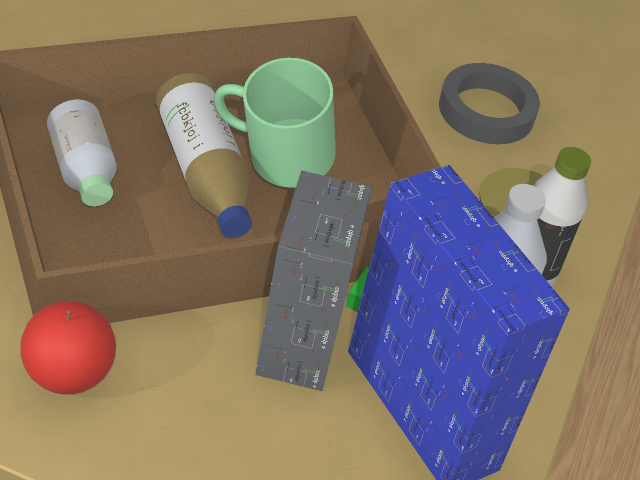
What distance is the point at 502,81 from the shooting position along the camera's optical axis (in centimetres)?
147.6

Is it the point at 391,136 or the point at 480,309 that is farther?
the point at 391,136

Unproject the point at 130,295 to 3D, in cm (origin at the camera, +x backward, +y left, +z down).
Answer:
(-116.5, 16.7, 4.9)

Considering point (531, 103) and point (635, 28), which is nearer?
point (531, 103)

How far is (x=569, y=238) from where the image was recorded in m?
1.239

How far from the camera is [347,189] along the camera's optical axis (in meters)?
1.101

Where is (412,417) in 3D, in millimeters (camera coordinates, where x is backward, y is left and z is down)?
(-1124, -79, 151)

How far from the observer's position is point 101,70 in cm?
135.3

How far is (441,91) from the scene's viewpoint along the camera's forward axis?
145.6 centimetres

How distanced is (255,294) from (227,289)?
1.24 inches

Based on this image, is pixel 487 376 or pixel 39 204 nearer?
pixel 487 376

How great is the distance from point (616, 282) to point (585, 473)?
42.5cm

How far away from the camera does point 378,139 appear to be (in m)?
1.399

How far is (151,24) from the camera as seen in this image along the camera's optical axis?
148.2cm

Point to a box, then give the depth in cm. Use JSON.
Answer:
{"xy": [453, 325], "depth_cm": 102.1}

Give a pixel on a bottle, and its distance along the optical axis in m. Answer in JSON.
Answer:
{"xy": [206, 151], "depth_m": 1.266}

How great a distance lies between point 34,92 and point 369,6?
431 millimetres

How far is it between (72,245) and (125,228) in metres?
0.054

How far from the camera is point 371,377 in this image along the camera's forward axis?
117.2 centimetres
